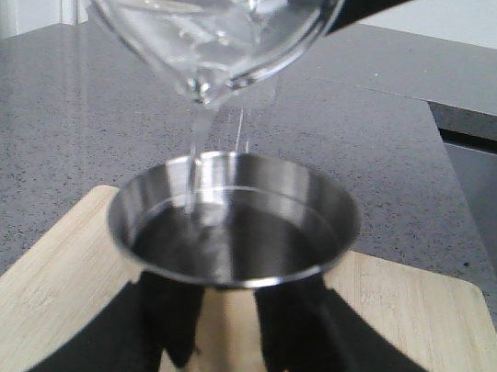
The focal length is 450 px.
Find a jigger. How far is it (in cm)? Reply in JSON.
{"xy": [270, 223], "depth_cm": 10.5}
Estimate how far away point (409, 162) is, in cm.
50.3
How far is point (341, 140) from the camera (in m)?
0.530
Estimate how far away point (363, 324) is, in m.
0.084
